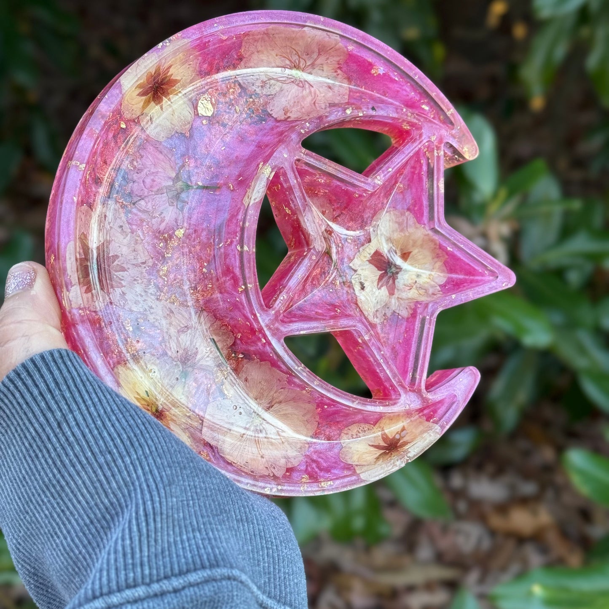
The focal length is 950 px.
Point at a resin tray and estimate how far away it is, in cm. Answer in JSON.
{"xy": [199, 248], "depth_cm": 34.9}
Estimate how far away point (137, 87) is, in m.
0.330
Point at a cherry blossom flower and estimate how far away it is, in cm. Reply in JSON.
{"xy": [261, 422], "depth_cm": 35.7}
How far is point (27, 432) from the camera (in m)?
0.309
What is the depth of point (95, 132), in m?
0.325
